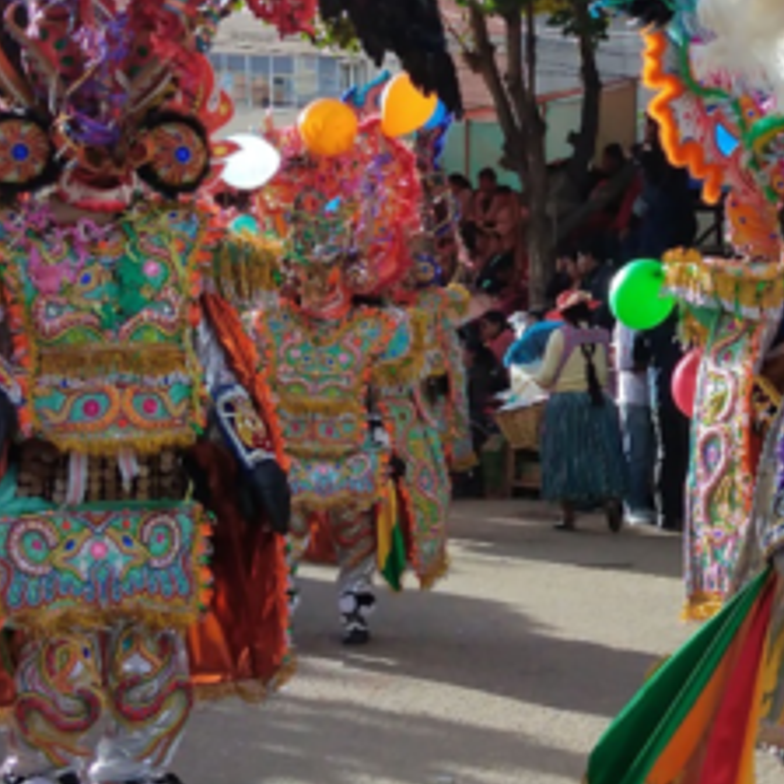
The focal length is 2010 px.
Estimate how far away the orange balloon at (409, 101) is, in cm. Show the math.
Edge pixels: (400, 71), (400, 139)
Actual size ≈ 32.9 cm
Apparent size = 139 - 71 = 68 px
Distance = focal length · actual size / apparent size = 2010 · 32.9 / 68 = 972.5 cm
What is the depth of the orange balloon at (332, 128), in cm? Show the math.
Edge pixels: (297, 128), (358, 128)
Actual size ≈ 29.2 cm
Apparent size = 358 - 297 = 61 px
Distance = focal length · actual size / apparent size = 2010 · 29.2 / 61 = 962.2 cm
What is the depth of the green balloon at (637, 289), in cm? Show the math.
Edge pixels: (641, 257), (641, 331)
Actual size ≈ 27.4 cm
Apparent size = 331 - 257 = 74 px
Distance = focal length · actual size / apparent size = 2010 · 27.4 / 74 = 744.2 cm
